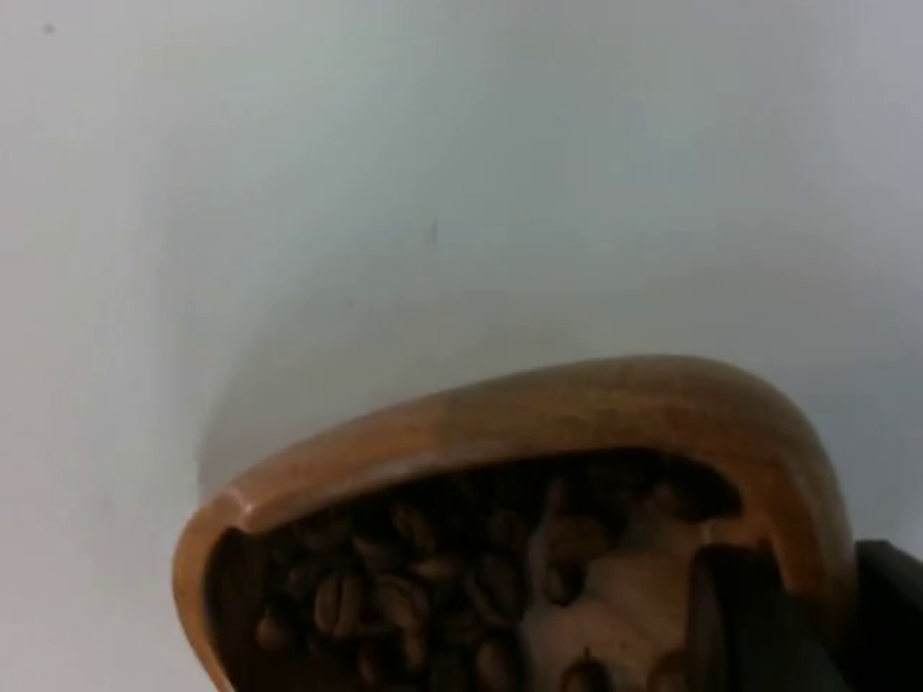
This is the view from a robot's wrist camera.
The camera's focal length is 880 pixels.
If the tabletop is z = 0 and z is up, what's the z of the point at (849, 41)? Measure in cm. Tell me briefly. Its height is 0.0 cm.
